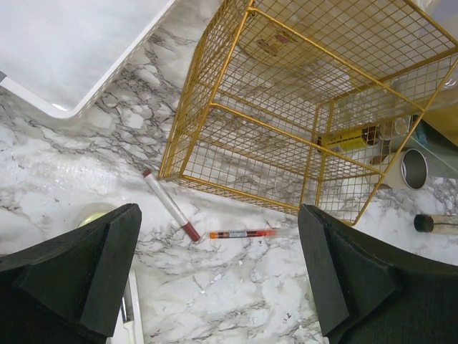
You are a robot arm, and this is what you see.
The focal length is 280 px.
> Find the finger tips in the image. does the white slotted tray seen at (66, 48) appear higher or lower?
higher
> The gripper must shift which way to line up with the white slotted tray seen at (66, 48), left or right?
left
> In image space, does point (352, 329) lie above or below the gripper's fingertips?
below
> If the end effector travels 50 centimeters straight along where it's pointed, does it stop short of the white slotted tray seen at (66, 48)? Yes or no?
no
